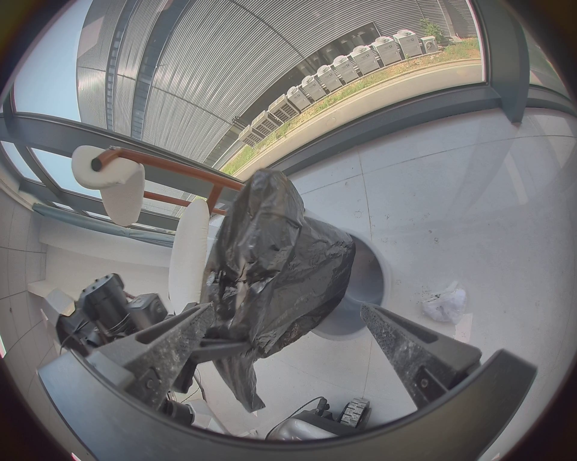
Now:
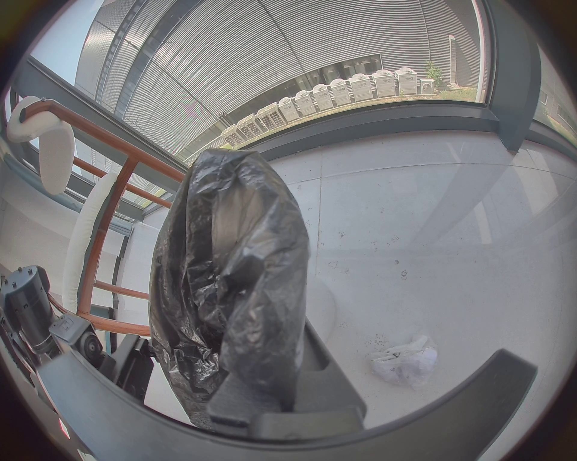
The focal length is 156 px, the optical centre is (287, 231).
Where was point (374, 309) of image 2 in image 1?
[418, 267]
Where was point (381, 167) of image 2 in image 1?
[409, 158]
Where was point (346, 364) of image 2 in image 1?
[404, 312]
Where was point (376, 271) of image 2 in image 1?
[416, 240]
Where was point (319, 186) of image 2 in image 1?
[363, 181]
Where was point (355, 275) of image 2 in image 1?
[401, 245]
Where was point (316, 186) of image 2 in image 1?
[360, 181]
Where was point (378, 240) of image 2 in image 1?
[415, 217]
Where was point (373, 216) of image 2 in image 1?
[408, 200]
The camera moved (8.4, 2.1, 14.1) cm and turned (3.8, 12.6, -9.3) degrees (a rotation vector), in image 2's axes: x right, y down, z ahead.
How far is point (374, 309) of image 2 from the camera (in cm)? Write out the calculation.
In image 1: (418, 267)
Lens distortion: too large to triangulate
Depth by eye ~ 27.7 cm
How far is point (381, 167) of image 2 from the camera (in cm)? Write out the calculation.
In image 1: (409, 158)
Lens distortion: too large to triangulate
Depth by eye ~ 36.9 cm
